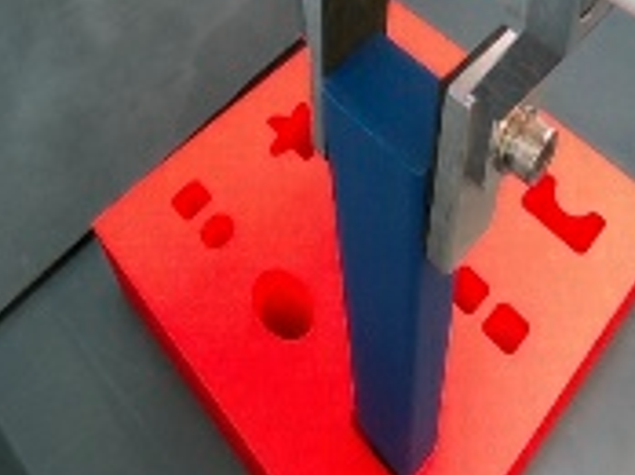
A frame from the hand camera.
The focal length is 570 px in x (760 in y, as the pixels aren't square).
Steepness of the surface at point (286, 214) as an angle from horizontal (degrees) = 0
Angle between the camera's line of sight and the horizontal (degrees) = 49
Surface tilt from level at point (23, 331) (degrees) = 0
